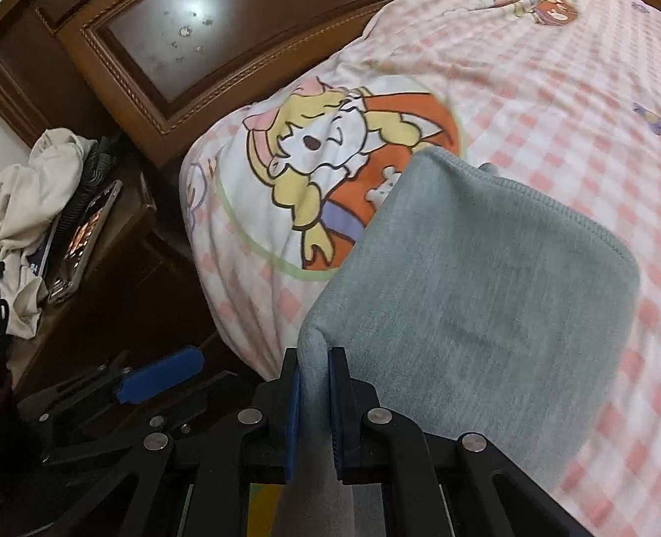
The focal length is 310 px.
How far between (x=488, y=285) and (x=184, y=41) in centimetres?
48.5

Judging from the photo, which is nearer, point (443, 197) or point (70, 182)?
point (443, 197)

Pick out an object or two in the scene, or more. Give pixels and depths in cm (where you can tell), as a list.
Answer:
- pink checked bed [566, 93]
- nightstand [118, 243]: 24.8 cm
- phone [86, 238]: 25.4 cm

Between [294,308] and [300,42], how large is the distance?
42.5cm

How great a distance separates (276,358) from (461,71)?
13.86 inches

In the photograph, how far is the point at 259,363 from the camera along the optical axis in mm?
299

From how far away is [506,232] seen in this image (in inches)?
5.22

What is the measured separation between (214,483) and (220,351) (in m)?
0.435

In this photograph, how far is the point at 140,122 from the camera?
33.7 centimetres

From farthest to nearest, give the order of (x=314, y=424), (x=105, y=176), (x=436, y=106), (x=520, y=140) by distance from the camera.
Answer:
(x=105, y=176) → (x=436, y=106) → (x=520, y=140) → (x=314, y=424)

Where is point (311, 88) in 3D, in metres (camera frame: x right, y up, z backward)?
(-0.021, 0.219, -0.328)

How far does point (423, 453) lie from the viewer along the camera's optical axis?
6.1 centimetres

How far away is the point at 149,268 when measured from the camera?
0.998 feet

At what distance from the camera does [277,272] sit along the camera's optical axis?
0.709ft

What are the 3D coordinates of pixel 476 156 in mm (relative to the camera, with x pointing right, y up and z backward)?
(115, 88, -211)

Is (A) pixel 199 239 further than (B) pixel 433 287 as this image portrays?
Yes

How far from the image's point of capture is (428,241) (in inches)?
5.61

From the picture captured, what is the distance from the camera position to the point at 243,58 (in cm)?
36.5
